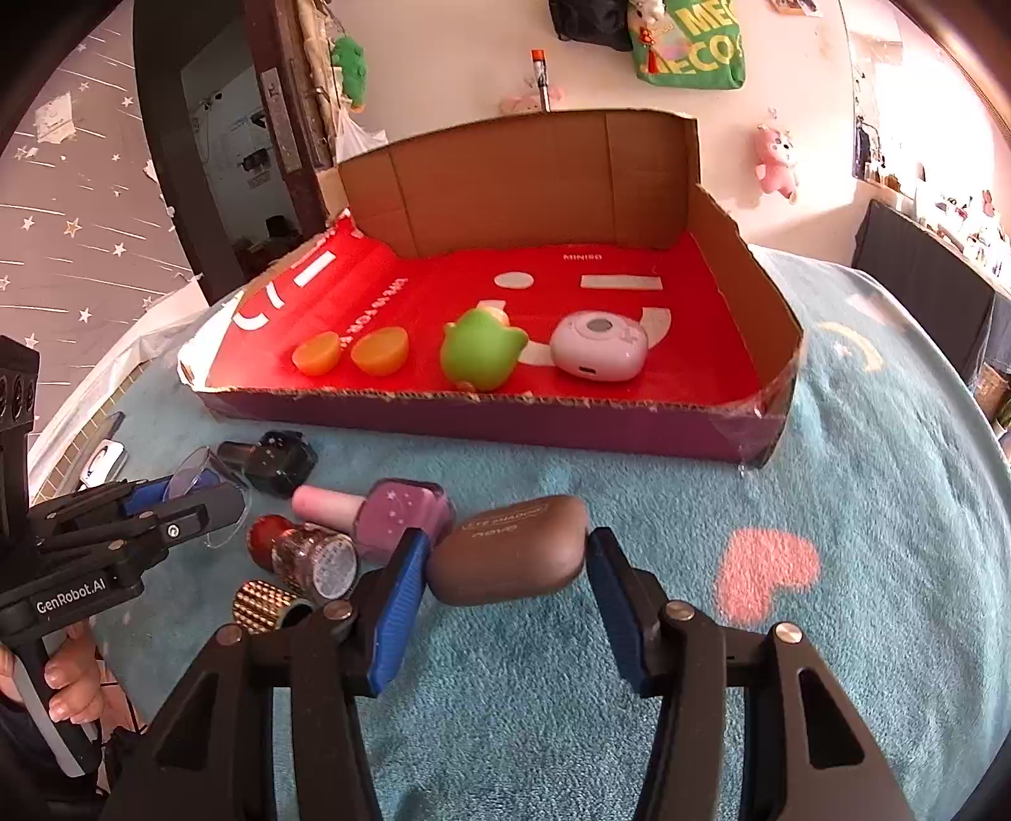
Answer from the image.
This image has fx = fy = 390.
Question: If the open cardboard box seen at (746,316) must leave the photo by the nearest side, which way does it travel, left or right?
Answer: right

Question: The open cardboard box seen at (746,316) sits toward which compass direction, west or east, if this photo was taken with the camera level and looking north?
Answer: east

